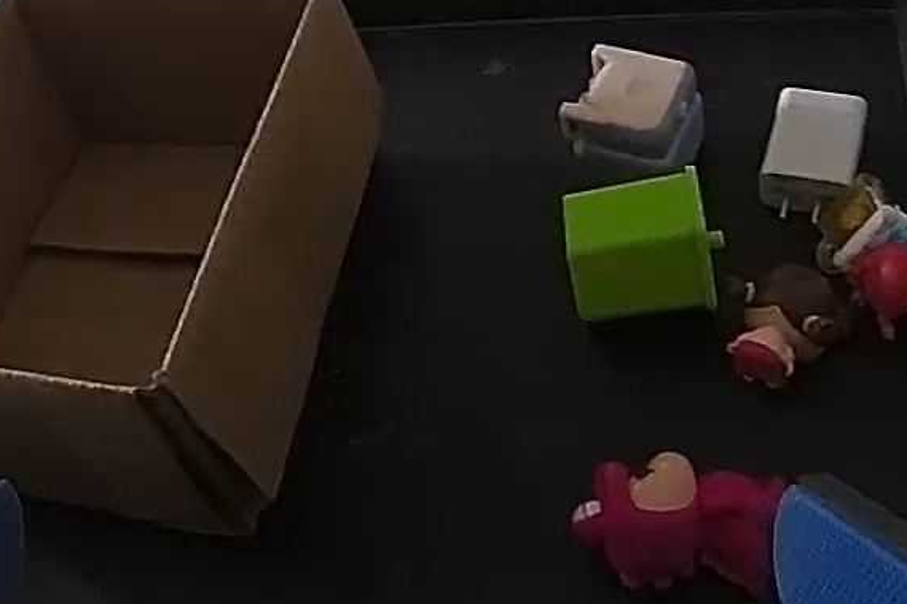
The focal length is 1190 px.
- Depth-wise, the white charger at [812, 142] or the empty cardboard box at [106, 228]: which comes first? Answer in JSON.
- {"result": "white charger"}
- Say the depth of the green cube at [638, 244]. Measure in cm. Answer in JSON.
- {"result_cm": 36.0}
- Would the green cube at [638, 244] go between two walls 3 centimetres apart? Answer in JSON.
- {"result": false}
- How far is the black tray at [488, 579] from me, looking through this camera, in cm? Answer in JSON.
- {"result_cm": 33.9}
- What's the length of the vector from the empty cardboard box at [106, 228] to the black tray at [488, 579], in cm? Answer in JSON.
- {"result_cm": 21.9}
